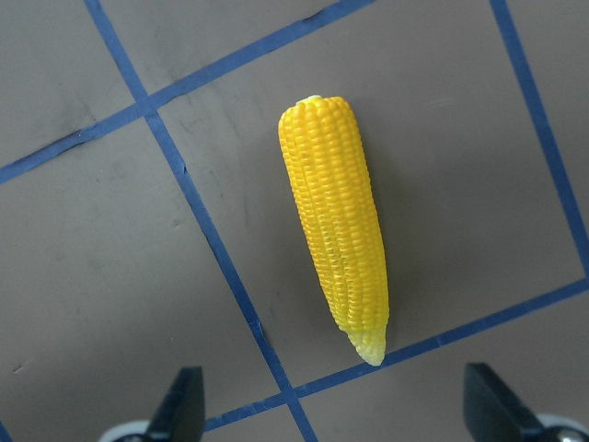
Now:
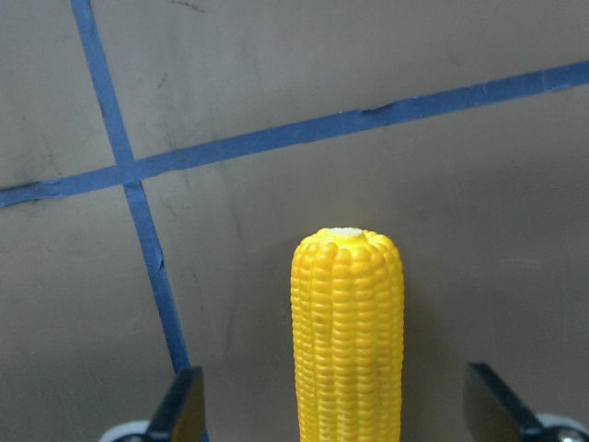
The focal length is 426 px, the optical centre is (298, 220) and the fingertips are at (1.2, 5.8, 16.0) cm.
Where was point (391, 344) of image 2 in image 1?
[357, 165]
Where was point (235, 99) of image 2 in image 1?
[211, 33]
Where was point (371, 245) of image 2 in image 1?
[327, 98]
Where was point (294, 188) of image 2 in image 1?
[268, 87]
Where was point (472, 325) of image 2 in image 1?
[417, 158]
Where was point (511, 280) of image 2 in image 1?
[435, 117]
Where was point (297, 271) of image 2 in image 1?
[283, 132]
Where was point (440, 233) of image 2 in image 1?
[378, 94]
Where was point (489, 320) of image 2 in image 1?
[428, 152]
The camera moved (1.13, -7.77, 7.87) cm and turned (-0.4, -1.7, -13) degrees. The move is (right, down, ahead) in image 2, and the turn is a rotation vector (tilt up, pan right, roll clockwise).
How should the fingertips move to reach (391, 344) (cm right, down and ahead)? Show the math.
Match in image 1: (357, 165)
Lens distortion: small
Corrected for the turn = (357, 165) rotated by (0.4, 1.7, 13) degrees = (381, 178)
Disparity in y = 178 − 344 = -166 px
Pixels from centre = 178 − 220 = -42 px
Depth = (focal length × move down − pixels from centre × move ahead) ÷ disparity = (426 × (-7.77) − (-42) × 7.87) ÷ (-166) = (-3310.02 − (-330.54)) ÷ (-166) = -2979.48 ÷ (-166) = 17.9 cm
Right of the camera = (x − centre x) × depth ÷ focal length = (391 − 298) × 17.9 ÷ 426 = 3.9 cm
Down from the camera = (y − centre y) × depth ÷ focal length = (344 − 220) × 17.9 ÷ 426 = 5.2 cm
Offset = (right, down, depth) − fingertips = (3.9, 5.2, 17.9) − (1.2, 5.8, 16.0) = (2.7, -0.6, 1.9) cm
Would closing now pinch that exact spot? no
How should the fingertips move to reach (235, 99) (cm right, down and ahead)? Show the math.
Match in image 1: (211, 33)
Lens distortion: small
Corrected for the turn = (211, 33) rotated by (0.4, 1.7, 13) degrees = (268, 17)
Disparity in y = 17 − 99 = -82 px
Pixels from centre = 17 − 220 = -203 px
Depth = (focal length × move down − pixels from centre × move ahead) ÷ disparity = (426 × (-7.77) − (-203) × 7.87) ÷ (-82) = (-3310.02 − (-1597.61)) ÷ (-82) = -1712.41 ÷ (-82) = 20.9 cm
Right of the camera = (x − centre x) × depth ÷ focal length = (235 − 298) × 20.9 ÷ 426 = -3.1 cm
Down from the camera = (y − centre y) × depth ÷ focal length = (99 − 220) × 20.9 ÷ 426 = -5.9 cm
Offset = (right, down, depth) − fingertips = (-3.1, -5.9, 20.9) − (1.2, 5.8, 16.0) = (-4.3, -11.7, 4.9) cm
Would closing now pinch that exact spot? no
